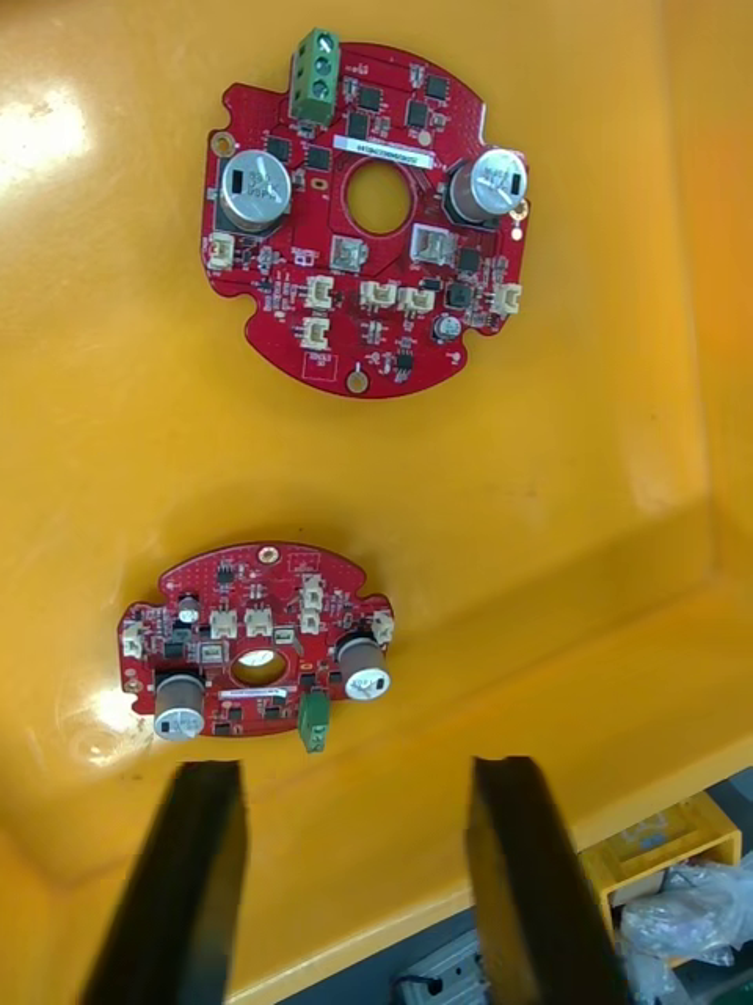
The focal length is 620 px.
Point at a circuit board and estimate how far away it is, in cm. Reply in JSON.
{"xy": [322, 299], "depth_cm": 16.5}
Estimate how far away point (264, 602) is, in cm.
20.4
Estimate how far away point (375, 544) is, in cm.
21.7
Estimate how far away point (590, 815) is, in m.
0.205
